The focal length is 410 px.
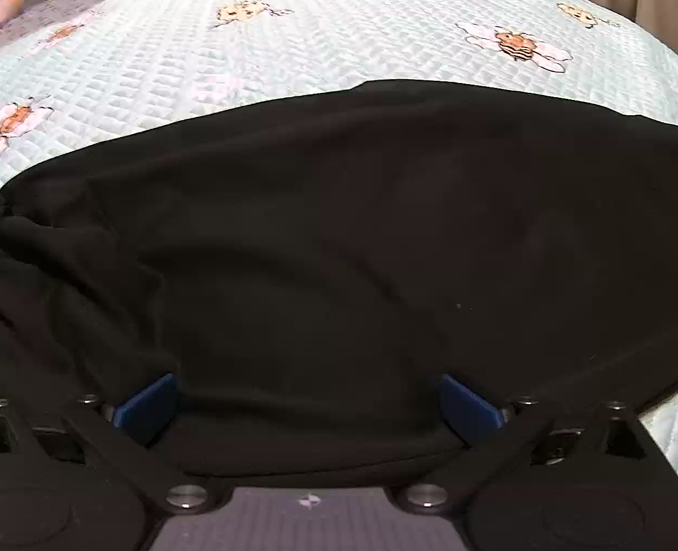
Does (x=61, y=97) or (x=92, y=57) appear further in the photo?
(x=92, y=57)

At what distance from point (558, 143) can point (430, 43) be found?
0.706ft

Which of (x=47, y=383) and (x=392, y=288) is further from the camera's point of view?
(x=392, y=288)

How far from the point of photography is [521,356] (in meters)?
0.156

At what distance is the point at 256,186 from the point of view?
0.208 m

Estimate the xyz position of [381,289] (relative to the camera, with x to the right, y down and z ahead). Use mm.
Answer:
(18, 6, 176)

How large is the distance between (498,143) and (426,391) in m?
0.168

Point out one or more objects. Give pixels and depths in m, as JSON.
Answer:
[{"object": "black garment", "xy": [358, 258], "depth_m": 0.187}, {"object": "mint quilted bed cover", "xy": [195, 56], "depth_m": 0.375}]

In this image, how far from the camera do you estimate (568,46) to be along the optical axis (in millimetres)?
421

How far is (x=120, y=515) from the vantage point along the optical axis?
50 millimetres

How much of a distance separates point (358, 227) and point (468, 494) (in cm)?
14.9

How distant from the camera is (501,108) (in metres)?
0.263

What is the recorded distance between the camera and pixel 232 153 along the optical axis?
0.214 meters

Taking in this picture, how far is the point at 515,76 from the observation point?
0.342 metres

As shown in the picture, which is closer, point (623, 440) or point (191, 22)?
point (623, 440)

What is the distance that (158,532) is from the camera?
50 mm

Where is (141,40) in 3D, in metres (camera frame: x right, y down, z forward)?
(-0.257, -0.316, 0.436)

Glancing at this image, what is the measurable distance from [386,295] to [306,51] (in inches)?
12.04
